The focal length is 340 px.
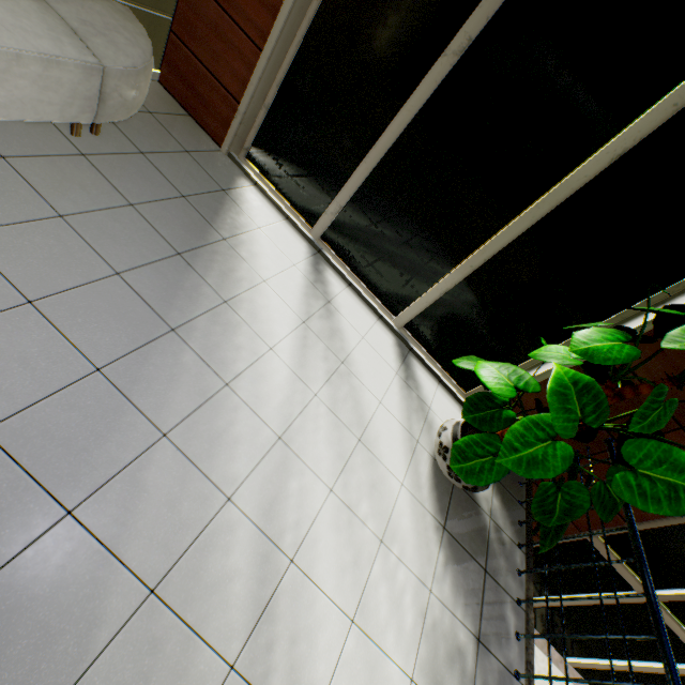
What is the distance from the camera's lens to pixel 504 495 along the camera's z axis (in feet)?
11.6

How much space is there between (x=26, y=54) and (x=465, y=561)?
4.46 m

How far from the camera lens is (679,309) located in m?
2.32

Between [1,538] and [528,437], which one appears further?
[528,437]

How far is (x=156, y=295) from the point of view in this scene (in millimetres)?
2305

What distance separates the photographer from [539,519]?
2309mm

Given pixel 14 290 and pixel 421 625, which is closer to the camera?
pixel 14 290

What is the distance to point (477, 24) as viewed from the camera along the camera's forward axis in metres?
2.51

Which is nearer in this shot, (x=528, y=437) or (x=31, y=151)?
(x=528, y=437)

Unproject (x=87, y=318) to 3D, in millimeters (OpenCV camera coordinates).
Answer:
(-1460, -138, 1959)

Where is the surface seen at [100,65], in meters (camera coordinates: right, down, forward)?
(-1.63, -1.86, 2.31)

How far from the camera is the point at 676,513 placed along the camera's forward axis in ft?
5.59

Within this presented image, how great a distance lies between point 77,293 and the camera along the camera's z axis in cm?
200

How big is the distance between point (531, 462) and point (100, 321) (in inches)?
107

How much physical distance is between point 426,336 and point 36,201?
348 centimetres

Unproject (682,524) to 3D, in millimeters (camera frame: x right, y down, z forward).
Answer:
(3641, 1955, 3670)

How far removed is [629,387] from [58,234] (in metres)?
3.75

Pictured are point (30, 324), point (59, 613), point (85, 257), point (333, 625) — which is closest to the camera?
point (59, 613)

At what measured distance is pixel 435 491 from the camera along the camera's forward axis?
2.93 metres

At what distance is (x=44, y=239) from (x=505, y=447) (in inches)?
123

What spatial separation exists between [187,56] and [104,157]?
1632 mm

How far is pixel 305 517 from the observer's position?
2.12m

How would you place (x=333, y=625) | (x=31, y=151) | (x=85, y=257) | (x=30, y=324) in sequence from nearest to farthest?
1. (x=30, y=324)
2. (x=333, y=625)
3. (x=85, y=257)
4. (x=31, y=151)
